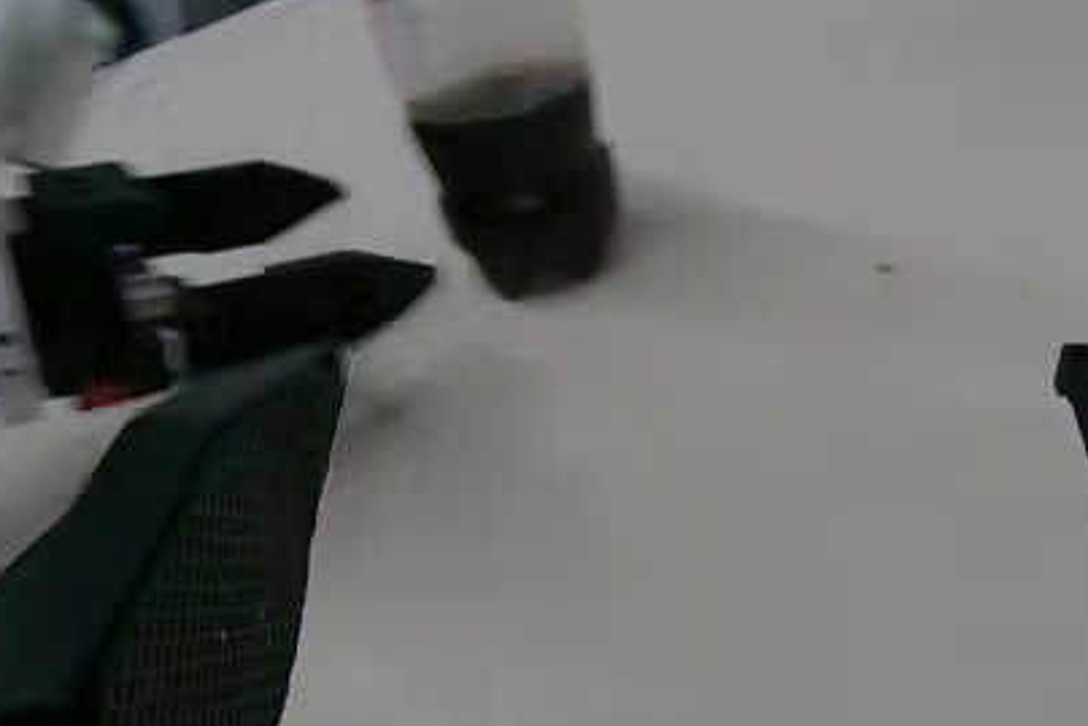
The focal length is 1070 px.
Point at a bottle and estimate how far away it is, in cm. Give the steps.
Location: (490, 93)
Endpoints: (387, 66), (577, 2)
Span in the image = sqrt((577 - 387)^2 + (66 - 2)^2) = 200 px
True span ≈ 5.9 cm
Depth = focal length * true span / span in the image = 1070 * 5.9 / 200 = 31.6 cm
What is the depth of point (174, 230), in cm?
31.3
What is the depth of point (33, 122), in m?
0.249
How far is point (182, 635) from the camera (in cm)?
6.6
